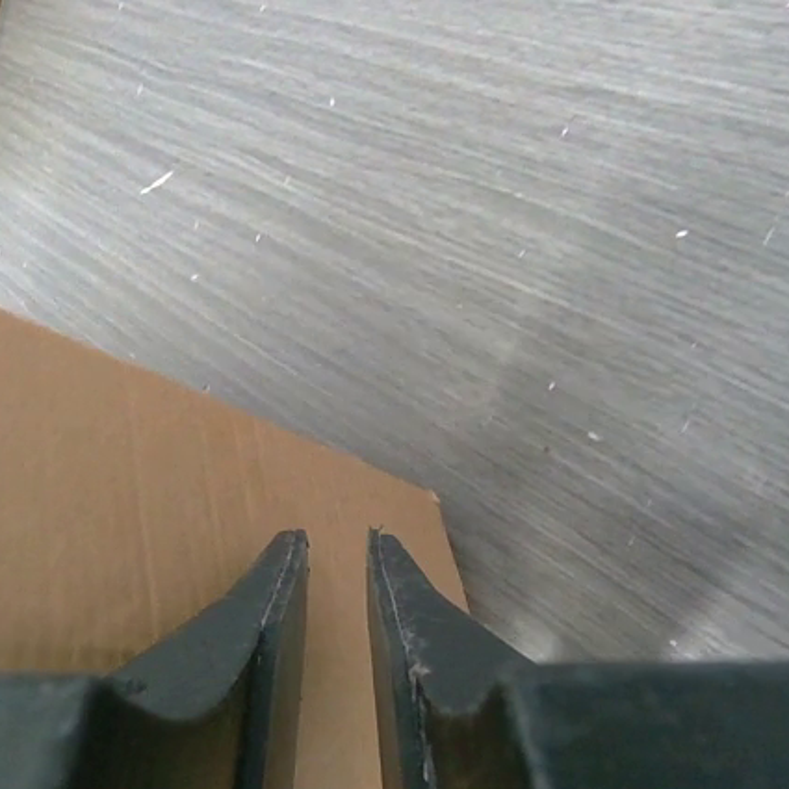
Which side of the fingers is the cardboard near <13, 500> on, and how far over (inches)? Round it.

2 inches left

